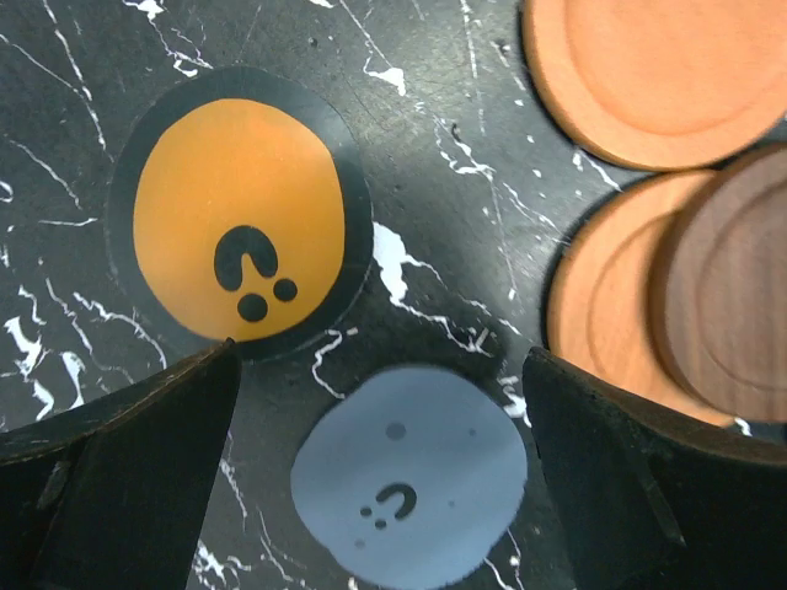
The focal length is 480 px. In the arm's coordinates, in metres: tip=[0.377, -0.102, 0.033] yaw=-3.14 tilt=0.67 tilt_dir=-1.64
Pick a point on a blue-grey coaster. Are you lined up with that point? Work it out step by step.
Blue-grey coaster: pixel (410, 491)
Spot straight below the gripper: (377, 347)
Error right in the picture ≈ 0.012 m
Error up in the picture ≈ -0.054 m
Picture right, in the arm's axes = (cos(yaw), sin(yaw)) = (cos(-3.14), sin(-3.14)) = (-1.000, -0.002)
Picture up, in the arm's axes = (-sin(yaw), cos(yaw)) = (0.002, -1.000)
Move = error right × picture right + error up × picture up = 0.012 × (-1.000, -0.002) + (-0.054) × (0.002, -1.000) = (-0.012, 0.054) m
Goal = tip + move = (0.377, -0.102) + (-0.012, 0.054) = (0.365, -0.048) m
Length of the move = √((-0.012)² + 0.054²) = 0.055 m
Lined up (within 0.02 m)? 0.055 ≥ 0.02, so no
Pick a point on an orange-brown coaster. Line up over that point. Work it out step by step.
Orange-brown coaster: pixel (609, 309)
Spot straight below the gripper: (377, 347)
Error right in the picture ≈ 0.074 m
Error up in the picture ≈ 0.014 m
Picture right, in the arm's axes = (cos(yaw), sin(yaw)) = (cos(-3.14), sin(-3.14)) = (-1.000, -0.002)
Picture up, in the arm's axes = (-sin(yaw), cos(yaw)) = (0.002, -1.000)
Move = error right × picture right + error up × picture up = 0.074 × (-1.000, -0.002) + 0.014 × (0.002, -1.000) = (-0.074, -0.014) m
Goal = tip + move = (0.377, -0.102) + (-0.074, -0.014) = (0.303, -0.116) m
Length of the move = √((-0.074)² + (-0.014)²) = 0.075 m
Lined up already (within 0.02 m)? 0.075 ≥ 0.02, so no
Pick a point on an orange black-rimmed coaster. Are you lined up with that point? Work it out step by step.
Orange black-rimmed coaster: pixel (235, 228)
Spot straight below the gripper: (377, 347)
Error right in the picture ≈ -0.044 m
Error up in the picture ≈ 0.039 m
Picture right, in the arm's axes = (cos(yaw), sin(yaw)) = (cos(-3.14), sin(-3.14)) = (-1.000, -0.002)
Picture up, in the arm's axes = (-sin(yaw), cos(yaw)) = (0.002, -1.000)
Move = error right × picture right + error up × picture up = -0.044 × (-1.000, -0.002) + 0.039 × (0.002, -1.000) = (0.044, -0.039) m
Goal = tip + move = (0.377, -0.102) + (0.044, -0.039) = (0.421, -0.141) m
Length of the move = √(0.044² + (-0.039)²) = 0.059 m
Lined up (within 0.02 m)? 0.059 ≥ 0.02, so no
